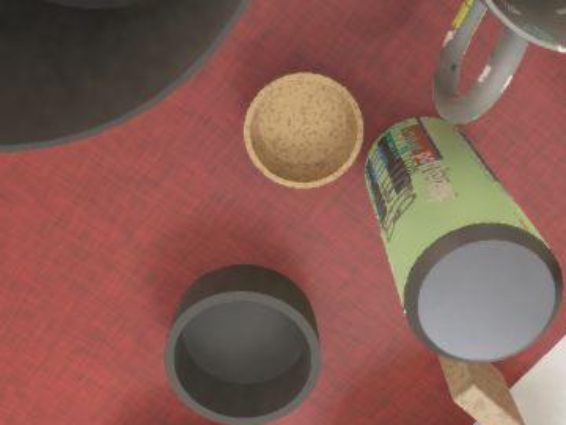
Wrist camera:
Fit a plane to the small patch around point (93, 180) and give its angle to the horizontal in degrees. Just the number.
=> 0
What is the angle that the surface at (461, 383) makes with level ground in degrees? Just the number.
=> 89
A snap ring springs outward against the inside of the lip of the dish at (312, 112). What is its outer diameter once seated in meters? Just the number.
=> 0.049
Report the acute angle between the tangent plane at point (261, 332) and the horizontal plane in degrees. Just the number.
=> 0
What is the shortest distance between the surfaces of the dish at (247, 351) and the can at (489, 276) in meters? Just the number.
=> 0.059
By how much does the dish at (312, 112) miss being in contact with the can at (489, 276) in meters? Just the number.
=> 0.008
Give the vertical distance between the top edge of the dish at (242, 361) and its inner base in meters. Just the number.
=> 0.028
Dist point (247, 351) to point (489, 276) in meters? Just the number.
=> 0.192
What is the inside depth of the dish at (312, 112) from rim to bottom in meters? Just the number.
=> 0.015
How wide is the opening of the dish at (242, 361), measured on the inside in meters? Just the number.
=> 0.069
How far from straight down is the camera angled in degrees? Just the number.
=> 23
